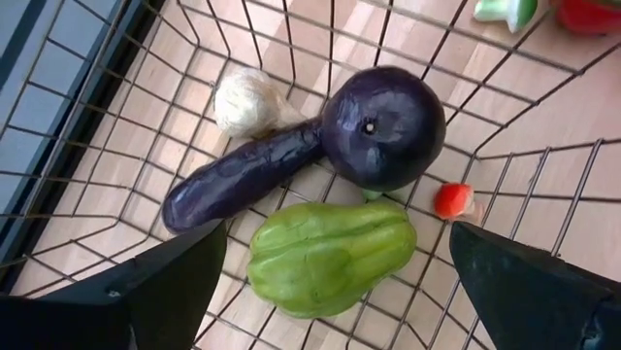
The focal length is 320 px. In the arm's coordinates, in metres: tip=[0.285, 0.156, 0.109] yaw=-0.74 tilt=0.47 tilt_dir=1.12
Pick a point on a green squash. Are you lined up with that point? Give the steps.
Green squash: at (328, 248)
Going straight down, the gripper lands at: (349, 223)
Error right in the image ≈ -0.013 m
Error up in the image ≈ -0.013 m
Image right, in the arm's axes = (cos(yaw), sin(yaw)) = (cos(-0.74), sin(-0.74)) = (0.738, -0.674)
Image up, in the arm's axes = (-sin(yaw), cos(yaw)) = (0.674, 0.738)
Move = error right × image right + error up × image up = -0.013 × (0.738, -0.674) + (-0.013) × (0.674, 0.738) = (-0.018, -0.001) m
Target = tip + move = (0.285, 0.156) + (-0.018, -0.001) = (0.267, 0.155) m
Length of the move = √((-0.018)² + (-0.001)²) = 0.018 m
Lined up (within 0.02 m)? 0.018 < 0.02, so yes
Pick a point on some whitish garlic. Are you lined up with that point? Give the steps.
Whitish garlic: at (253, 110)
Going straight down, the gripper lands at: (349, 223)
Error right in the image ≈ -0.061 m
Error up in the image ≈ 0.073 m
Image right, in the arm's axes = (cos(yaw), sin(yaw)) = (cos(-0.74), sin(-0.74)) = (0.738, -0.674)
Image up, in the arm's axes = (-sin(yaw), cos(yaw)) = (0.674, 0.738)
Move = error right × image right + error up × image up = -0.061 × (0.738, -0.674) + 0.073 × (0.674, 0.738) = (0.004, 0.095) m
Target = tip + move = (0.285, 0.156) + (0.004, 0.095) = (0.289, 0.251) m
Length of the move = √(0.004² + 0.095²) = 0.095 m
Lined up (within 0.02 m)? 0.095 ≥ 0.02, so no
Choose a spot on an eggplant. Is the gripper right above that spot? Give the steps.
Eggplant: at (382, 124)
Going straight down, the gripper lands at: (349, 223)
Error right in the image ≈ 0.018 m
Error up in the image ≈ 0.050 m
Image right, in the arm's axes = (cos(yaw), sin(yaw)) = (cos(-0.74), sin(-0.74)) = (0.738, -0.674)
Image up, in the arm's axes = (-sin(yaw), cos(yaw)) = (0.674, 0.738)
Move = error right × image right + error up × image up = 0.018 × (0.738, -0.674) + 0.050 × (0.674, 0.738) = (0.047, 0.025) m
Target = tip + move = (0.285, 0.156) + (0.047, 0.025) = (0.332, 0.181) m
Length of the move = √(0.047² + 0.025²) = 0.053 m
Lined up (within 0.02 m)? 0.053 ≥ 0.02, so no
